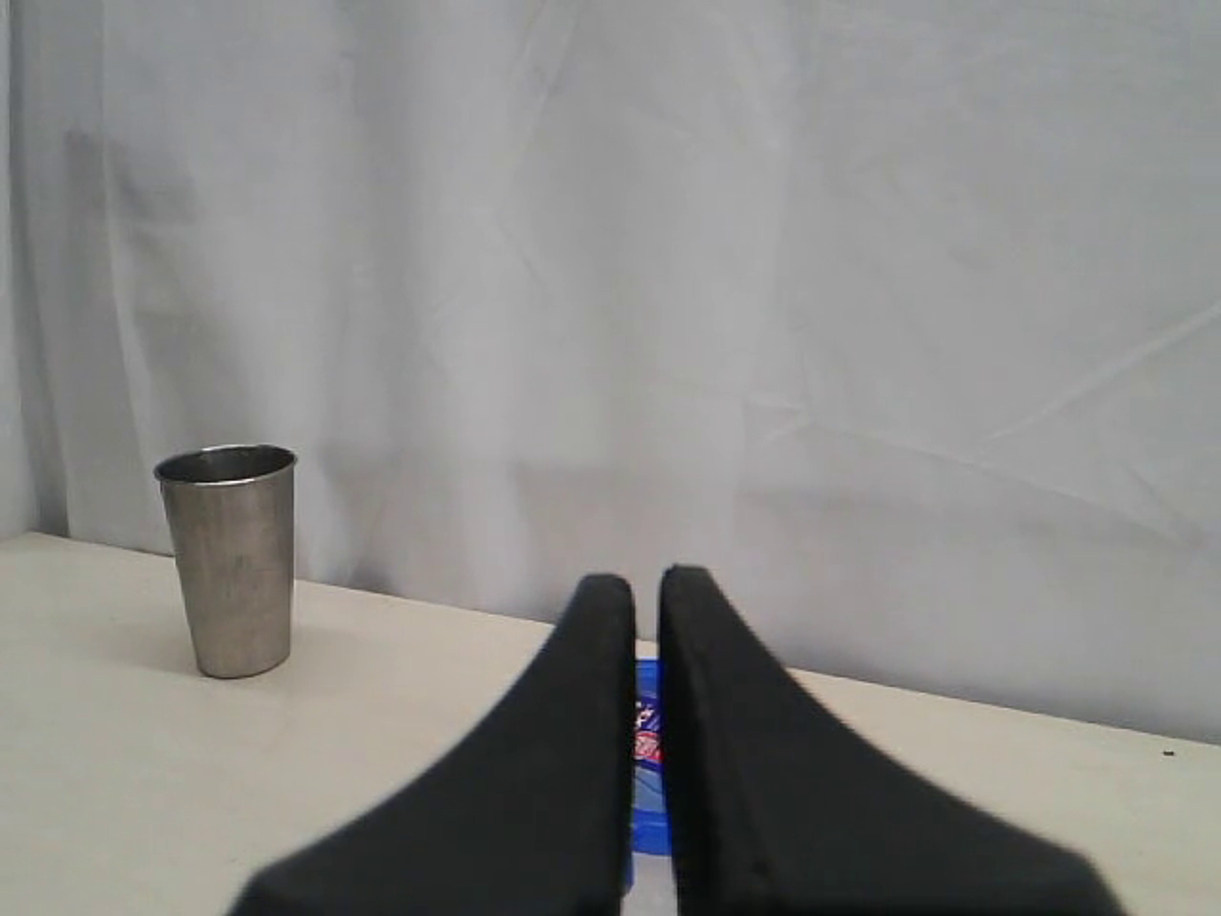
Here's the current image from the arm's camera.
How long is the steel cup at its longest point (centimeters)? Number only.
16.7
